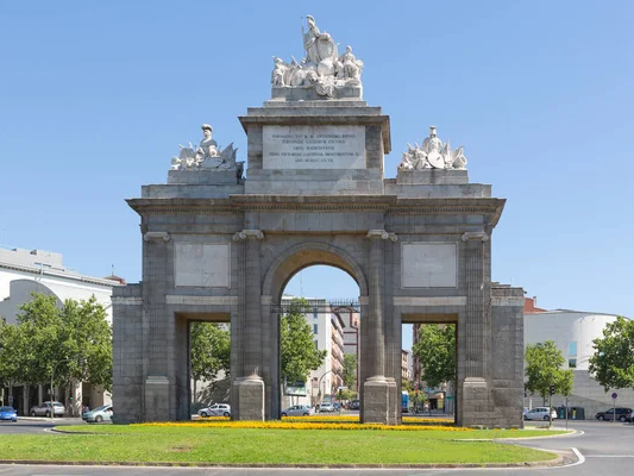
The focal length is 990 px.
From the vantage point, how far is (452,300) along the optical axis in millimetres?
57596

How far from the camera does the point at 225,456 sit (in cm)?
3271

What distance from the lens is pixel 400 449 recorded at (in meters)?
35.5

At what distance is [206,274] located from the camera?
5862 cm

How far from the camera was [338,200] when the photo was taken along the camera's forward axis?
56.9m

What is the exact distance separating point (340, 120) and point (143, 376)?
18923mm

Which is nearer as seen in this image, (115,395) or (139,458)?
(139,458)

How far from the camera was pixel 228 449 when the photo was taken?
113ft

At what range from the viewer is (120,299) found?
59.2m

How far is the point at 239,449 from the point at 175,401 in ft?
79.1

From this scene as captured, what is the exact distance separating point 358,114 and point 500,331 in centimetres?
1509

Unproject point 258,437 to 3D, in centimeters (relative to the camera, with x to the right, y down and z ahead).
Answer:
(-238, 815, 4055)

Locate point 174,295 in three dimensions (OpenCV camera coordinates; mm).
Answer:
(-8423, 3404, 58536)

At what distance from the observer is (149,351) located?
5814 cm

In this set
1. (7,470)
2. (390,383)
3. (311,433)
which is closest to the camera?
(7,470)

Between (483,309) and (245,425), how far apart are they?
15.3m

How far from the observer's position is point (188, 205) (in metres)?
58.3

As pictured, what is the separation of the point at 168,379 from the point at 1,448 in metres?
22.3

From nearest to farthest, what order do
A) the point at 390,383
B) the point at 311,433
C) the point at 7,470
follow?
the point at 7,470
the point at 311,433
the point at 390,383

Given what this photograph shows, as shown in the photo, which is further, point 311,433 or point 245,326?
point 245,326

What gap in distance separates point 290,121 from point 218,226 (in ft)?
24.7

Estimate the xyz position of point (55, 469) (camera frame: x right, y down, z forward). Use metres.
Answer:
(-8.07, 7.13, 30.61)

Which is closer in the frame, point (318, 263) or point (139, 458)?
point (139, 458)
